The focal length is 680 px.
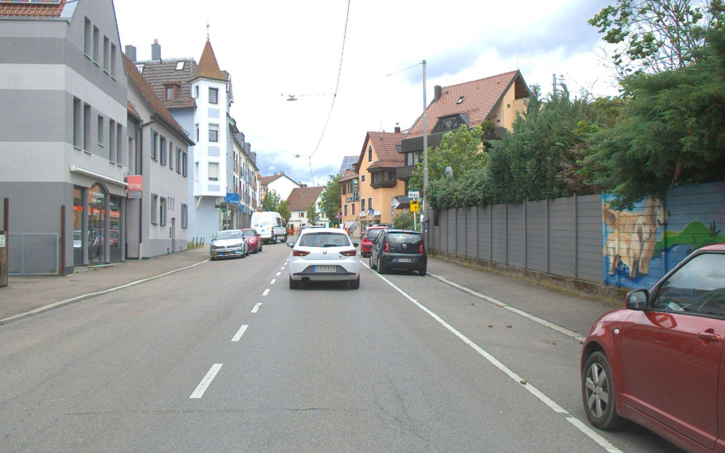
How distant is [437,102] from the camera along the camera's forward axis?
7222 cm

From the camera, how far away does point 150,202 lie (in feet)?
110

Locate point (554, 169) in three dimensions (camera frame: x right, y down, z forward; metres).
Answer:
(4.65, -1.31, 16.56)

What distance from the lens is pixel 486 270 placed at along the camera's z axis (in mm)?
22870

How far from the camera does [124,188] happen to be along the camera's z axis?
96.0ft

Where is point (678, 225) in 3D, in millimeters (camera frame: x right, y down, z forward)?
(5289, -13, 11482)

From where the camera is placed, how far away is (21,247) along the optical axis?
22.1 meters

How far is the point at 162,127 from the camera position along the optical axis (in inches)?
1423

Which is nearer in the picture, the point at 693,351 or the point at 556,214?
the point at 693,351

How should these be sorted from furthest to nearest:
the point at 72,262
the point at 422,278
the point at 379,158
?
the point at 379,158 > the point at 72,262 > the point at 422,278

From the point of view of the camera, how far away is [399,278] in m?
21.1

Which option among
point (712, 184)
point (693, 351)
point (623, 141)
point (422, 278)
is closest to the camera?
point (693, 351)

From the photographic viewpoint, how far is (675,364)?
4460 millimetres

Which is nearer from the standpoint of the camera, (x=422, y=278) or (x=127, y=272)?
(x=422, y=278)

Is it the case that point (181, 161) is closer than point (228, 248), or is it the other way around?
point (228, 248)

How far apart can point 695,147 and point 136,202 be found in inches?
1180

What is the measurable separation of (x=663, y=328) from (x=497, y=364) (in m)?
3.45

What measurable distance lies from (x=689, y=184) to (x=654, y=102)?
4.67 m

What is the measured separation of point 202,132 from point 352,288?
4248 centimetres

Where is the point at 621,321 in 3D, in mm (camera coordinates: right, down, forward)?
(2025, 712, 5357)

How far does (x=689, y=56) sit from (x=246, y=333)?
753 cm

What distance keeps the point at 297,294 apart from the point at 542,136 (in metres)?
7.08

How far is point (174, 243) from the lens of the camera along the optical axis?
131ft
